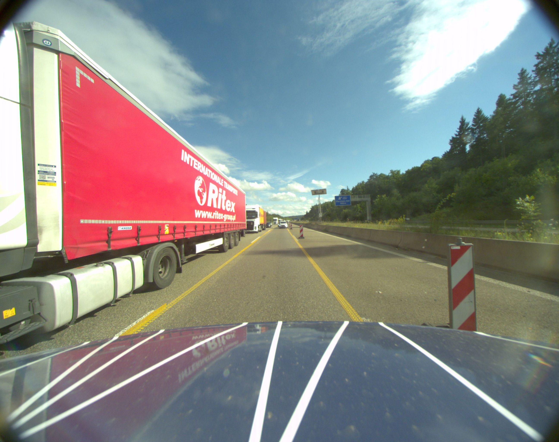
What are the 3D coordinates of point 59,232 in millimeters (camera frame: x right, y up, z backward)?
(-2833, -122, -2518)

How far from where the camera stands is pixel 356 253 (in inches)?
370

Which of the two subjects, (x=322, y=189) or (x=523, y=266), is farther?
(x=322, y=189)

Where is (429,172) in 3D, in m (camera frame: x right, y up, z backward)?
(60.21, 20.41, -79.23)

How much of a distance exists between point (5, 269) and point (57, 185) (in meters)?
1.06

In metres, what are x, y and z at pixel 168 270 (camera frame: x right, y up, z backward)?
(-2.85, -1.20, -5.01)

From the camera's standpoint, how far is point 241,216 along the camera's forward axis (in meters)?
13.7

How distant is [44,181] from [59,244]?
0.79 meters

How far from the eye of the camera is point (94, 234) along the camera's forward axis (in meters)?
2.99

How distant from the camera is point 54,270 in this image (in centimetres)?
245

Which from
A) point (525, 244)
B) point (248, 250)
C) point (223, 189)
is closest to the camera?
point (525, 244)

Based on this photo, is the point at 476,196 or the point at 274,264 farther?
the point at 476,196

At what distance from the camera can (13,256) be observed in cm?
207

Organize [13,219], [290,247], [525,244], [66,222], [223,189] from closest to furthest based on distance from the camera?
[13,219] < [66,222] < [525,244] < [223,189] < [290,247]

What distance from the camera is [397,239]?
10.5 meters

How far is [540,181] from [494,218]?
7.48 metres

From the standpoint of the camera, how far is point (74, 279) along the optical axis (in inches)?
118

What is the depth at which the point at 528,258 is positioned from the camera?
194 inches

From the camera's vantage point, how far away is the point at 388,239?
450 inches

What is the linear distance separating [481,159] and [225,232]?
90845mm

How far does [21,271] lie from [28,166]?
1.20 meters

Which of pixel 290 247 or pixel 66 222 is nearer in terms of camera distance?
pixel 66 222

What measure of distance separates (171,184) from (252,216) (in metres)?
23.5
